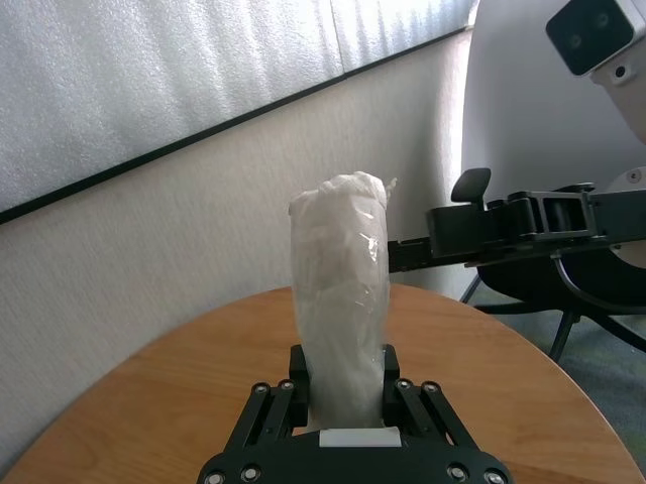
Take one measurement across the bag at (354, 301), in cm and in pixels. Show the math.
Actual size ≈ 3.7 cm
Endpoints: (294, 299), (388, 303)
Apparent size = √((388 - 294)² + (303 - 299)²) = 94 px
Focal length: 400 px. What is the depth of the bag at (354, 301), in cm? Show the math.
Distance from the camera = focal length · actual size / apparent size = 400 · 3.7 / 94 = 15.7 cm
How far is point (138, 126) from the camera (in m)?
0.503
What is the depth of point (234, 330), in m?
0.554
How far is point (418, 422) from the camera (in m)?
0.123
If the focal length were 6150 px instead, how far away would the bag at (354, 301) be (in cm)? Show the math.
Distance from the camera = focal length · actual size / apparent size = 6150 · 3.7 / 94 = 242.1 cm
